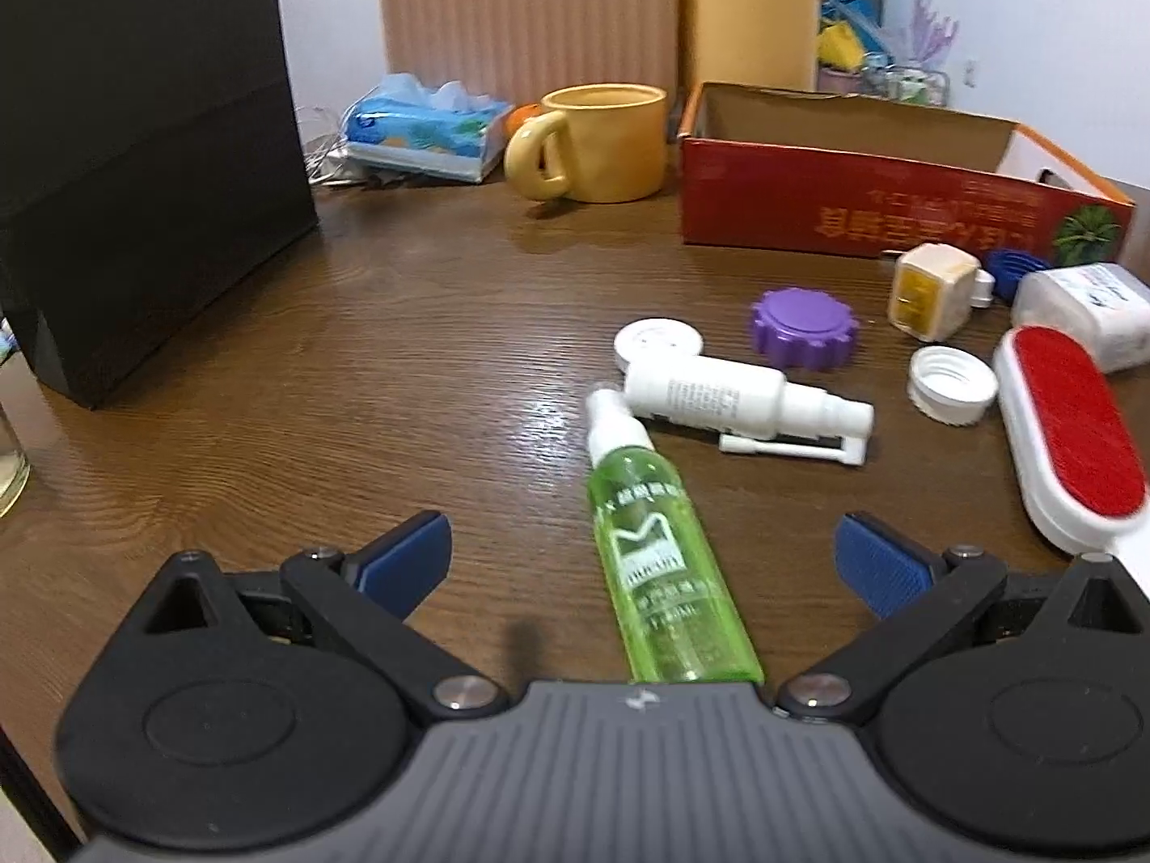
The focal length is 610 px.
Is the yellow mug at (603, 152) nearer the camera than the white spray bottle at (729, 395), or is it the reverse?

white spray bottle

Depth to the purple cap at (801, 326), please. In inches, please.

10.8

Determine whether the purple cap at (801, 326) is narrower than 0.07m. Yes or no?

Yes

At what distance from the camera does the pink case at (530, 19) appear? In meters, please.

0.503

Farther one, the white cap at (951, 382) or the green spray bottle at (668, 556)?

white cap

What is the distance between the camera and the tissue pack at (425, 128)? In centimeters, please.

45.8

